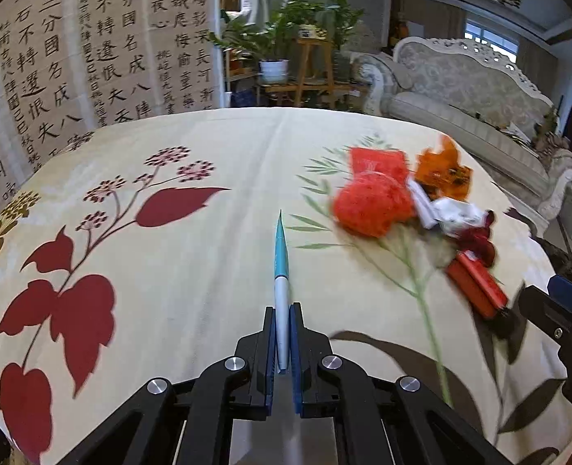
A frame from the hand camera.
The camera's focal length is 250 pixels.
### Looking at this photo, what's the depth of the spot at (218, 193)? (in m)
0.213 meters

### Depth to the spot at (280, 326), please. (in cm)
10.5 centimeters

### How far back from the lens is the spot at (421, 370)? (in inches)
4.2 inches

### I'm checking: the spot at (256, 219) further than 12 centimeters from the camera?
yes

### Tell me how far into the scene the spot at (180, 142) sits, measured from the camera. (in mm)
300 millimeters

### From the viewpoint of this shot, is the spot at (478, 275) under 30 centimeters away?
yes

